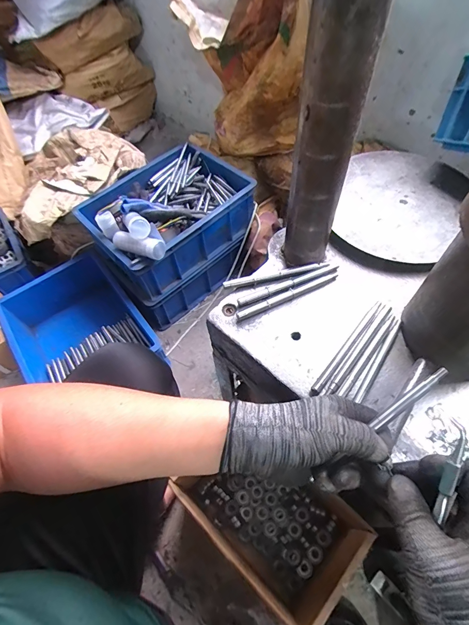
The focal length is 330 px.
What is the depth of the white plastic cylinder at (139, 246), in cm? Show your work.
Edges: (112, 239), (165, 252)
Actual span ≈ 12.4 cm
Span in the image = √((165 - 112)² + (252 - 239)²) = 55 px
Distance = focal length × actual span / span in the image = 330 × 12.4 / 55 = 74.4 cm
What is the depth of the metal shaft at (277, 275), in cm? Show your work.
Edges: (222, 286), (328, 266)
Actual span ≈ 16.2 cm
Span in the image = √((328 - 222)² + (286 - 266)²) = 108 px
Distance = focal length × actual span / span in the image = 330 × 16.2 / 108 = 49.5 cm
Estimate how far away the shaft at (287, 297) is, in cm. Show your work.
Edges: (236, 318), (338, 274)
Actual span ≈ 16.1 cm
Span in the image = √((338 - 236)² + (318 - 274)²) = 111 px
Distance = focal length × actual span / span in the image = 330 × 16.1 / 111 = 47.9 cm
